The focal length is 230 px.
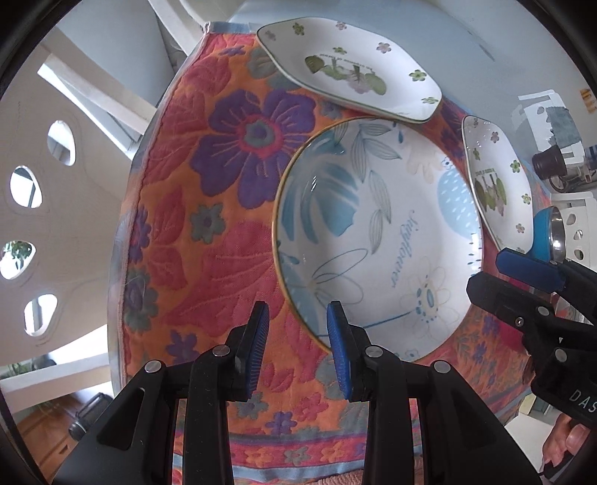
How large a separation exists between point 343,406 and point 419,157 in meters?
0.229

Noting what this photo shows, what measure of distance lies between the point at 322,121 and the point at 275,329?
0.563 feet

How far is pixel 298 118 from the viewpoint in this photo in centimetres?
17.4

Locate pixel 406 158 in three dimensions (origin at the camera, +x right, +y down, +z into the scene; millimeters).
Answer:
(98, -81, 177)

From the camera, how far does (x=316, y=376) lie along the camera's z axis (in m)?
0.153

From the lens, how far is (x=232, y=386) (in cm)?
6.7

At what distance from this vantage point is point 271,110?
6.76 inches

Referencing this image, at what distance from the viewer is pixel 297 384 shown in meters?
0.151

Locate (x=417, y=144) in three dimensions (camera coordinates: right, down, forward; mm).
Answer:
(110, -94, 171)

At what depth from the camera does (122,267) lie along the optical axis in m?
0.136

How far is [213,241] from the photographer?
15.1 centimetres

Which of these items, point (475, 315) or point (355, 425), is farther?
point (475, 315)

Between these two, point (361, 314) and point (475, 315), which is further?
point (475, 315)

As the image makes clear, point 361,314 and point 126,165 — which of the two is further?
point 126,165

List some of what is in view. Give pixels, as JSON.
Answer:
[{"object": "dark mug", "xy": [550, 164]}]

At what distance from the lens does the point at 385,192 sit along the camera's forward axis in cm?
17.6

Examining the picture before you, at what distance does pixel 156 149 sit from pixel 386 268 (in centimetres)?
20.6

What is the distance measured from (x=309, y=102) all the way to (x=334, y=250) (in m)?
0.135
